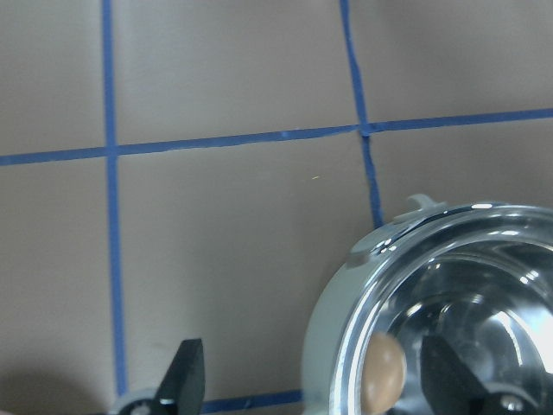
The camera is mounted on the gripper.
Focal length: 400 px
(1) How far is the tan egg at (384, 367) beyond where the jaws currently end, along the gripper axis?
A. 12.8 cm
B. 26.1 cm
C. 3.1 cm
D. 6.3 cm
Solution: A
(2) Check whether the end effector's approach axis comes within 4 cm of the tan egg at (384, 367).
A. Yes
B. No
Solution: B
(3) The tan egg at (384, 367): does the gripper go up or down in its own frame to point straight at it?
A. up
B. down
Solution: B
